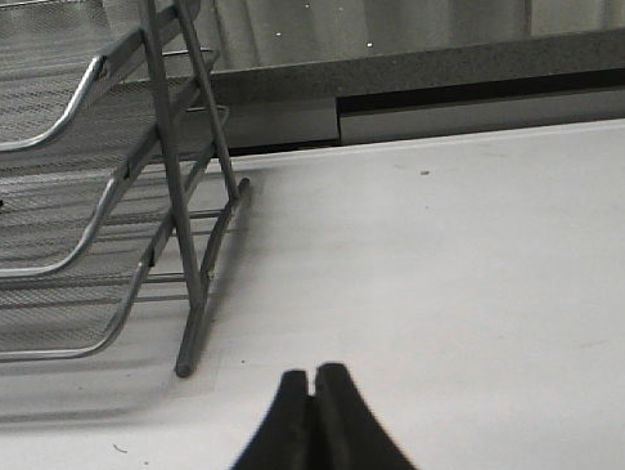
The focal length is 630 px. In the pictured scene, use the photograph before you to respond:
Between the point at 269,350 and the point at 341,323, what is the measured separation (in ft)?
0.170

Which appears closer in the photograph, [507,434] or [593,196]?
[507,434]

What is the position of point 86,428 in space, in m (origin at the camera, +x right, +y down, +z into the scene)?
(-0.130, 0.111, 0.365)

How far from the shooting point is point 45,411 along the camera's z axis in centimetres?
38.2

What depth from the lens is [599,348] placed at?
37.3 centimetres

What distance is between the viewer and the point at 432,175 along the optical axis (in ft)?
1.977

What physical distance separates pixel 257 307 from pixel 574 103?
1.365 ft

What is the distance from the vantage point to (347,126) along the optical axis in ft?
2.240

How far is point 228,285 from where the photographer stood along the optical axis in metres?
0.480

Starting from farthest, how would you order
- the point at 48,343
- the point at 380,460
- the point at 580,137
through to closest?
1. the point at 580,137
2. the point at 48,343
3. the point at 380,460

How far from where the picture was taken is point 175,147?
406 millimetres

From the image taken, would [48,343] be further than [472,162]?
No

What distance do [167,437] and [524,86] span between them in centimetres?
50.7

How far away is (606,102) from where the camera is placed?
65.7cm

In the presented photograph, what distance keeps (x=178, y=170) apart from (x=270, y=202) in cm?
19.3

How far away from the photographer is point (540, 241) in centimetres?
48.1

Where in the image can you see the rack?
[93, 89]

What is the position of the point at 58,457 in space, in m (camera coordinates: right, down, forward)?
(-0.140, 0.122, 0.348)
